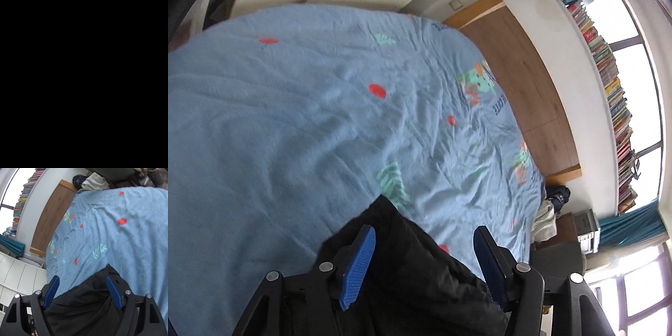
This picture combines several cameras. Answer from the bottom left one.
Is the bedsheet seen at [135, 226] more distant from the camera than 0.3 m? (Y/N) N
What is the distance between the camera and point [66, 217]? roughly 1.016 m
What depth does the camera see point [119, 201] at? roughly 0.343 m
